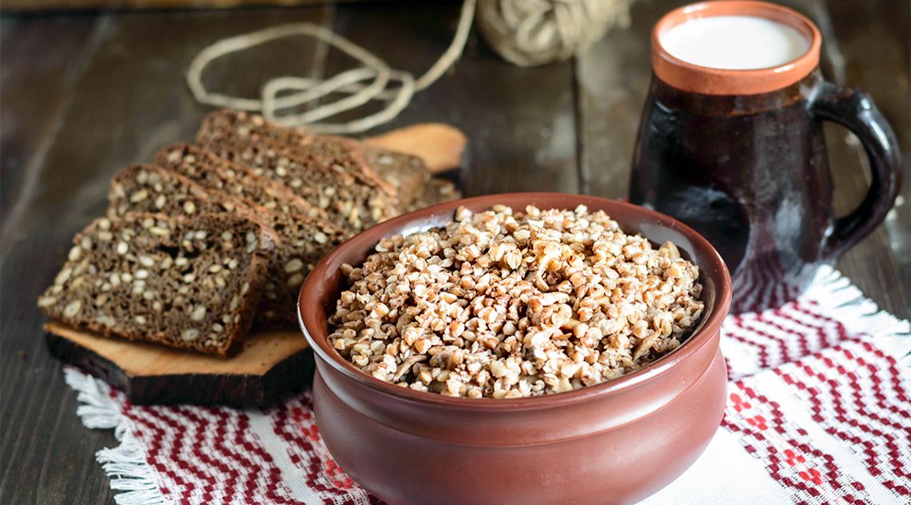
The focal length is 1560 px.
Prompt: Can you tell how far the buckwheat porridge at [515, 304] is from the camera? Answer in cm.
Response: roughly 63.4 cm

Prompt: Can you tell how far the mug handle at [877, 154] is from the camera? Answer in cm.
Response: roughly 73.2 cm

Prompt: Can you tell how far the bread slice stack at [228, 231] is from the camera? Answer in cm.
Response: roughly 75.9 cm

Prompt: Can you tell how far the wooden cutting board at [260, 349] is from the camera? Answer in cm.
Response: roughly 74.9 cm

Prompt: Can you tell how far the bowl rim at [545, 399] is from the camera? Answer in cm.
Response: roughly 59.0 cm

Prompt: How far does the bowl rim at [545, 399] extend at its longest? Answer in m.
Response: roughly 0.168 m

